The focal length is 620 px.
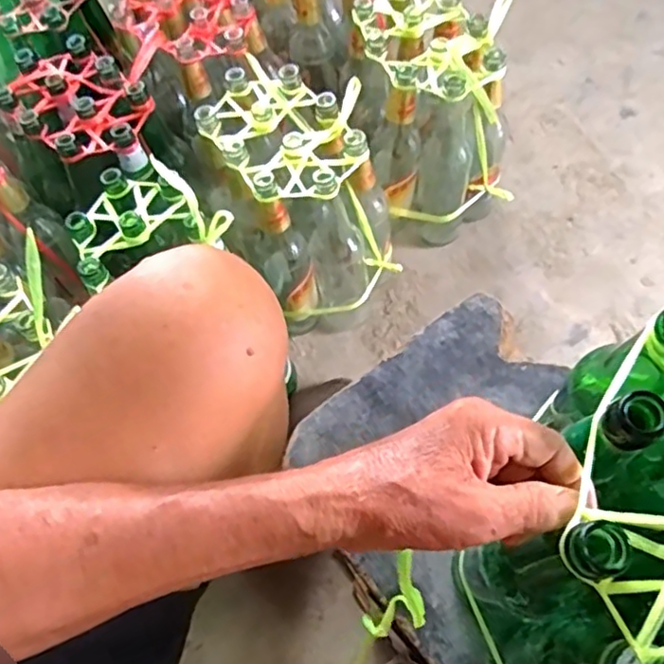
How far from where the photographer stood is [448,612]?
514 millimetres

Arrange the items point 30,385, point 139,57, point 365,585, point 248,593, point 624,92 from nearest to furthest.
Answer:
point 30,385, point 365,585, point 248,593, point 139,57, point 624,92

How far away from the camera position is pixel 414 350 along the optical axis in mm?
642

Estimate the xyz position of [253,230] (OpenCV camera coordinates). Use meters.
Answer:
(-0.102, -0.129, 0.812)

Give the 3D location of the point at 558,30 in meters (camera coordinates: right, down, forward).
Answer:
(0.433, -0.574, 1.250)

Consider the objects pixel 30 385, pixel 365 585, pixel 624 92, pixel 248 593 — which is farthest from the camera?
pixel 624 92

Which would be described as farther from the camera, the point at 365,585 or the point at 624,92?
the point at 624,92

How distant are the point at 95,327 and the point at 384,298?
2.170 ft

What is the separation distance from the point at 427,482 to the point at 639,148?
99.9 centimetres

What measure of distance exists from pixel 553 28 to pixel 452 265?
0.609m

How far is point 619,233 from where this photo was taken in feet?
3.295

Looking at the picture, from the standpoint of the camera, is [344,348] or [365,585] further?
[344,348]

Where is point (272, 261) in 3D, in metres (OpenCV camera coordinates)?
(-0.079, -0.091, 0.831)

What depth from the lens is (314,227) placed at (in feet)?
2.672

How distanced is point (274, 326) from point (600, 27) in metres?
1.200

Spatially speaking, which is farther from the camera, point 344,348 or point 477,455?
point 344,348

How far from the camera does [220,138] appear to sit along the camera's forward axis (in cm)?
77.9

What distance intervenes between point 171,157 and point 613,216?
0.687 m

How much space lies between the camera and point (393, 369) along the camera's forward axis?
24.85 inches

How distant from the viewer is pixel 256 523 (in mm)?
284

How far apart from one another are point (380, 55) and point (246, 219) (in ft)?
0.912

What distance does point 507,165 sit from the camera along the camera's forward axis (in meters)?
1.081

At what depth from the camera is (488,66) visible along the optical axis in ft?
2.682
